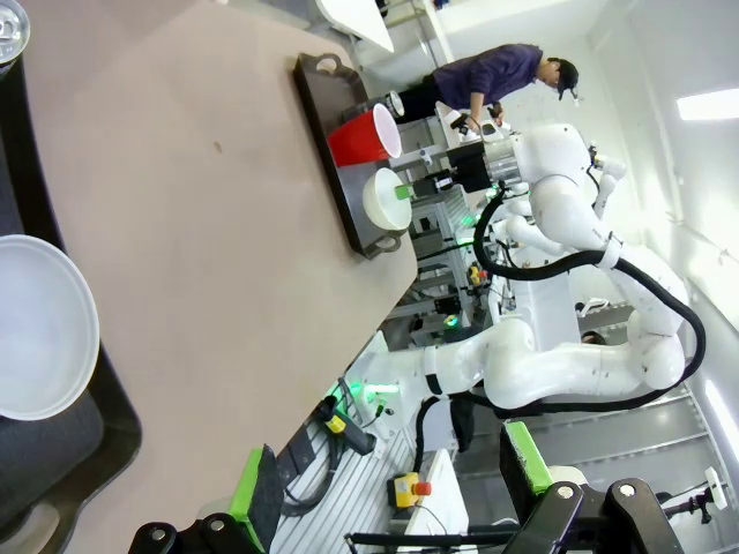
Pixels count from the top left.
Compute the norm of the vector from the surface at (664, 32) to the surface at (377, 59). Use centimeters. 243.6
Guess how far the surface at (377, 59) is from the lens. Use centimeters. 297.6
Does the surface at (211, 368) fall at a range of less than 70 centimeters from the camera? yes
